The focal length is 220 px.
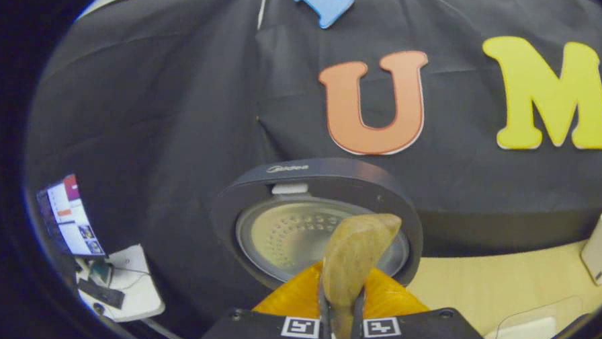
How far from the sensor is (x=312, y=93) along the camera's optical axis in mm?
697

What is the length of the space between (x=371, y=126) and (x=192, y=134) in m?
0.604

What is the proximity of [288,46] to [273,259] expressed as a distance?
829mm

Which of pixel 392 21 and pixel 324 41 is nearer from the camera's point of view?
pixel 392 21

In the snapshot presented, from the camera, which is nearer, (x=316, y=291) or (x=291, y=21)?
(x=316, y=291)

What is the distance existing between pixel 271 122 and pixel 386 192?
0.756 m

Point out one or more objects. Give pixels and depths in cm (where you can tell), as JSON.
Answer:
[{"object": "spoon", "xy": [352, 257], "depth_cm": 8.5}, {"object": "lid", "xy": [314, 223]}]

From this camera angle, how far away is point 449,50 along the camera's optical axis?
38.5cm

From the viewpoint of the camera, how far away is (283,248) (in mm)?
213

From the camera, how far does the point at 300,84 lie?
72.2 centimetres

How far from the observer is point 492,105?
35.0cm

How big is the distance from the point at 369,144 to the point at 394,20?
44.3 centimetres

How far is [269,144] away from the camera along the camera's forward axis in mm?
861

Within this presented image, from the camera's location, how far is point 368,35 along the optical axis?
528 millimetres

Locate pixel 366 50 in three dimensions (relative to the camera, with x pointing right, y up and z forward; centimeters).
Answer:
(17.6, 40.2, 54.4)

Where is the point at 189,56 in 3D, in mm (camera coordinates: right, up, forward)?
(-475, 514, 694)

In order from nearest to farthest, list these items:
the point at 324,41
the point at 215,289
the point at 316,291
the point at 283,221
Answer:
1. the point at 316,291
2. the point at 283,221
3. the point at 324,41
4. the point at 215,289

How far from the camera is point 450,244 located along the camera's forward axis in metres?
0.488
